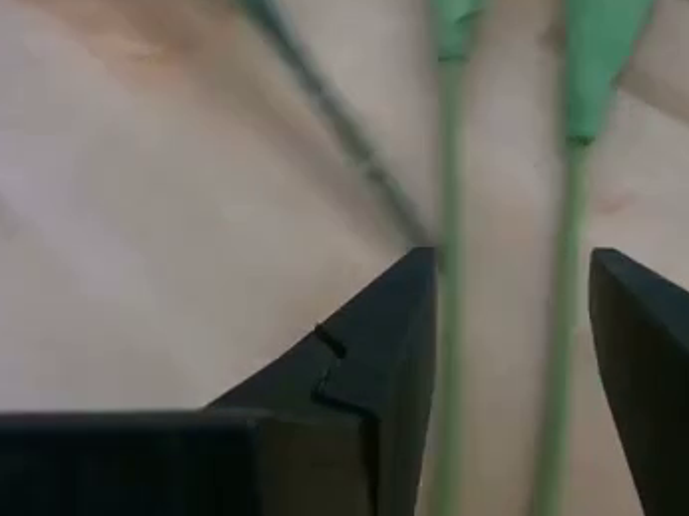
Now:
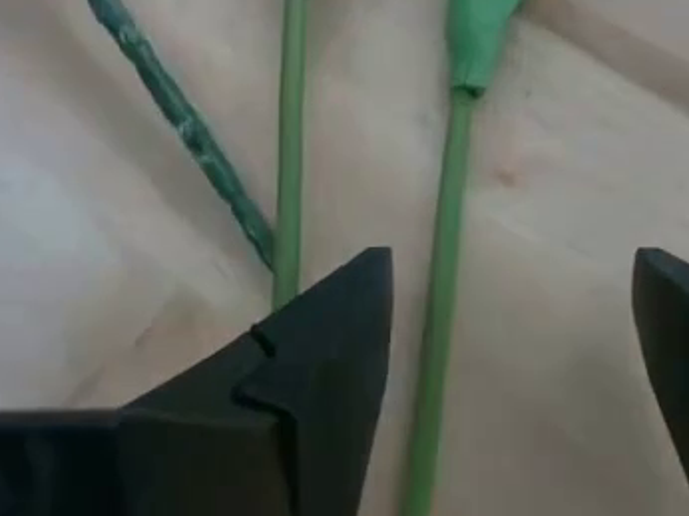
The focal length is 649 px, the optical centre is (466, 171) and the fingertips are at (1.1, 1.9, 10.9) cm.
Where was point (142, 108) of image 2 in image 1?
[333, 150]
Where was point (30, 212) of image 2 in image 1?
[250, 226]
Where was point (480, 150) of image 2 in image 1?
[590, 186]
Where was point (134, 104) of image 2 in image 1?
[327, 148]
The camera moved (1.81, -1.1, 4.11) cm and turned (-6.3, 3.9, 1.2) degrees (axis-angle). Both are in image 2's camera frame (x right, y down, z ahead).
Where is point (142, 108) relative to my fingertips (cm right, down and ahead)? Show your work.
In image 1: (333, 150)
Lens distortion: small
With the camera's turn undone = (333, 150) rotated by (6.3, -3.9, -1.2) degrees = (284, 80)
Shift in x = 284 - 142 = 142 px
Pixels from centre = 284 - 466 = -182 px
Depth = (focal length * move right - pixels from centre * move ahead) / shift = (649 * 1.81 - (-182) * 4.11) / 142 = (1174.69 - (-748.02)) / 142 = 1922.71 / 142 = 13.5 cm
Right of the camera = (x - centre x) * depth / focal length = (142 - 466) * 13.5 / 649 = -6.7 cm
Down from the camera = (y - centre y) * depth / focal length = (108 - 171) * 13.5 / 649 = -1.3 cm
From the fingertips = (right, down, depth) - fingertips = (-6.7, -1.3, 13.5) - (1.1, 1.9, 10.9) = (-7.8, -3.2, 2.6) cm
Between the fingers? no
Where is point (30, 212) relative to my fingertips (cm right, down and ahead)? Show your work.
In image 1: (250, 226)
Lens distortion: small
With the camera's turn undone = (250, 226) rotated by (6.3, -3.9, -1.2) degrees = (201, 160)
Shift in x = 201 - 30 = 171 px
Pixels from centre = 201 - 466 = -265 px
Depth = (focal length * move right - pixels from centre * move ahead) / shift = (649 * 1.81 - (-265) * 4.11) / 171 = (1174.69 - (-1089.15)) / 171 = 2263.84 / 171 = 13.2 cm
Right of the camera = (x - centre x) * depth / focal length = (30 - 466) * 13.2 / 649 = -8.9 cm
Down from the camera = (y - centre y) * depth / focal length = (212 - 171) * 13.2 / 649 = 0.8 cm
From the fingertips = (right, down, depth) - fingertips = (-8.9, 0.8, 13.2) - (1.1, 1.9, 10.9) = (-10.0, -1.1, 2.3) cm
Between the fingers? no
